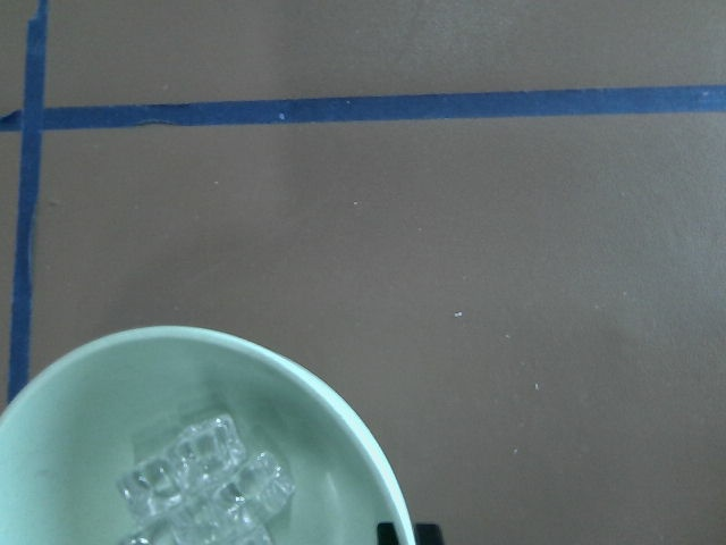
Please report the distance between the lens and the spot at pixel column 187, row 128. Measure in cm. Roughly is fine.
22
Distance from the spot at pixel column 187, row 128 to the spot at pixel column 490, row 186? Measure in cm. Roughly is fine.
13
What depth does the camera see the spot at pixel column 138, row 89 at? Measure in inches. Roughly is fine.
9
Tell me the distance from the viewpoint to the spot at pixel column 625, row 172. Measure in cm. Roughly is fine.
20
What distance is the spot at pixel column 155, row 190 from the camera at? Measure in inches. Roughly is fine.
9
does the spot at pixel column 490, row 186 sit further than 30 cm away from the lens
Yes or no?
no
